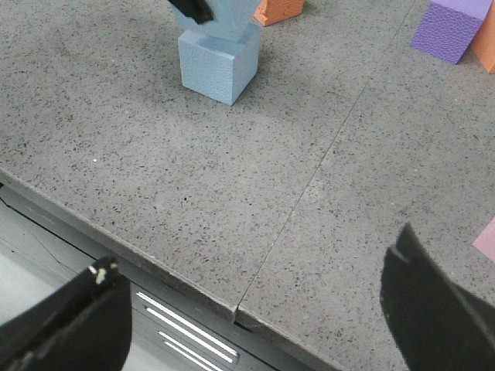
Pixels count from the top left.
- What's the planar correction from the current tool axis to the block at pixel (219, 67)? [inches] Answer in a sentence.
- The alignment correction needed for the block at pixel (219, 67) in the tool frame is 1.2 in to the left and 1.6 in up.
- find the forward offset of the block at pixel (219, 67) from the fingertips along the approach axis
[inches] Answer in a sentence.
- For the fingertips to be even with the block at pixel (219, 67), the arm must advance 10.9 in.
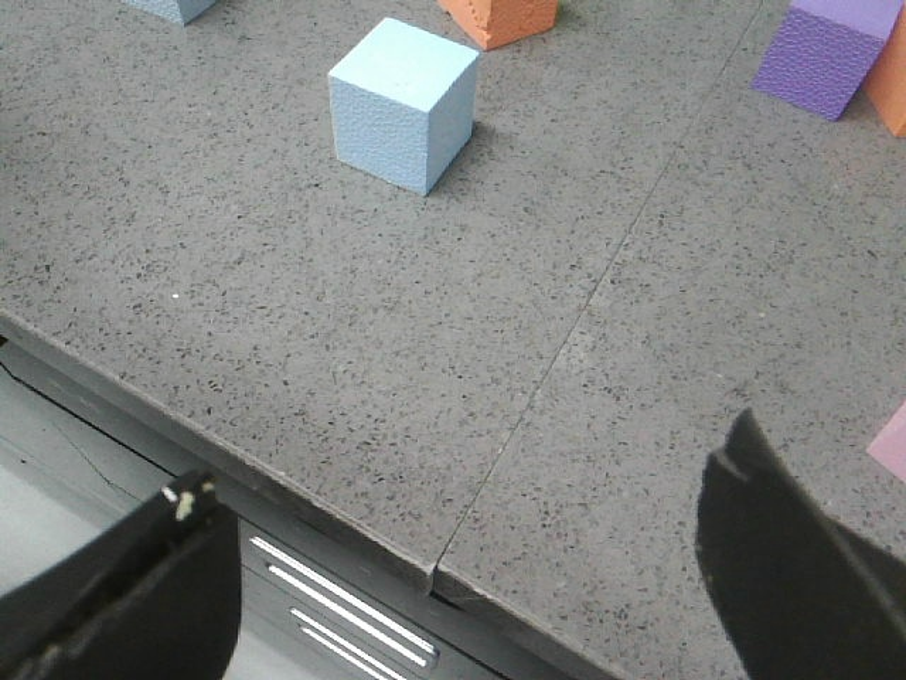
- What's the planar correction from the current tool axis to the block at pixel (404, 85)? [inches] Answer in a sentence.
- The alignment correction needed for the block at pixel (404, 85) in the tool frame is 1.1 in to the left and 2.3 in up.
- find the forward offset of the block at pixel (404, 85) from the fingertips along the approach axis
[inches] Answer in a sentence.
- For the fingertips to be even with the block at pixel (404, 85), the arm must advance 11.0 in.
